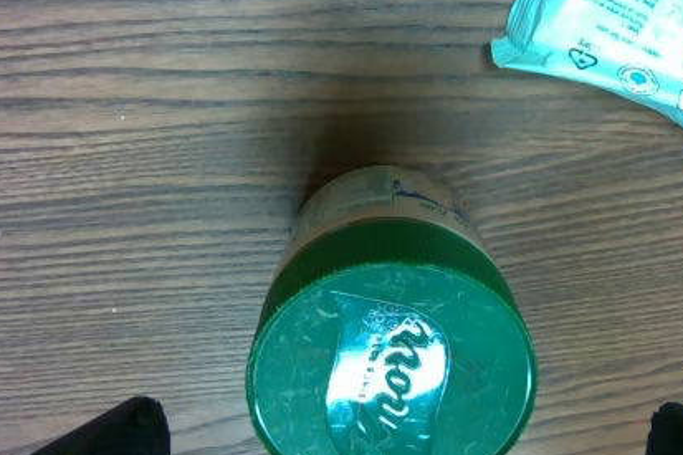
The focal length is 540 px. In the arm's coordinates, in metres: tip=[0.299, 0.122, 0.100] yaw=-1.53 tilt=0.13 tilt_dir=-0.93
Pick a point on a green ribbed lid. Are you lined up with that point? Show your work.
Green ribbed lid: pixel (392, 374)
Where the gripper would land: (401, 358)
Gap right in the picture: about -0.002 m
Gap up in the picture: about -0.004 m
Picture right, in the arm's axes = (cos(yaw), sin(yaw)) = (cos(-1.53), sin(-1.53)) = (0.041, -0.999)
Picture up, in the arm's axes = (-sin(yaw), cos(yaw)) = (0.999, 0.041)
Move = gap right * picture right + gap up * picture up = -0.002 * (0.041, -0.999) + (-0.004) * (0.999, 0.041) = (-0.004, 0.002) m
Goal = tip + move = (0.299, 0.122) + (-0.004, 0.002) = (0.295, 0.124) m
Distance to move = sqrt((-0.004)^2 + 0.002^2) = 0.004 m
Lined up (within 0.02 m)? 0.004 < 0.02, so yes
